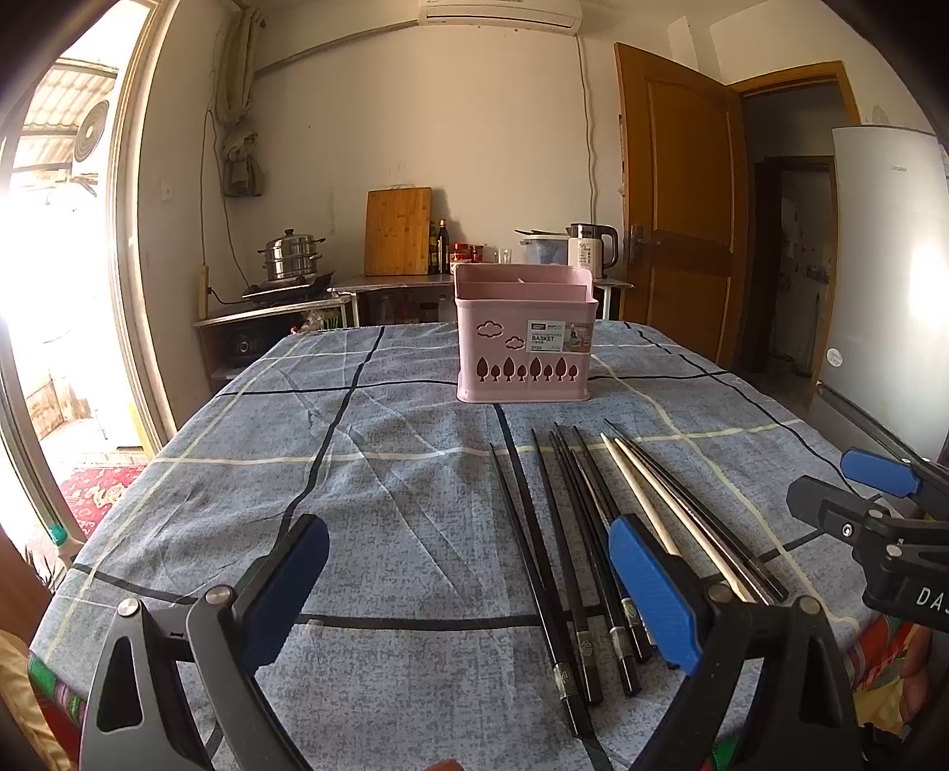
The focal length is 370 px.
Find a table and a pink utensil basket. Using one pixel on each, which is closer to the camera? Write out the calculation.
Table: at (238, 475), depth ~ 26.7 cm
Pink utensil basket: at (525, 341), depth ~ 36.6 cm
Depths: 26.7 < 36.6
Answer: table
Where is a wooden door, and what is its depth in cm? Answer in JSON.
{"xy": [677, 208], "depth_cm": 127.3}
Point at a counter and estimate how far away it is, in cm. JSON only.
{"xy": [386, 285], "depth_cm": 130.0}
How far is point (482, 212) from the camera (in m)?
1.58
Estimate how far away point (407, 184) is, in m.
1.50
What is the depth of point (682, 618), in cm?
5.9
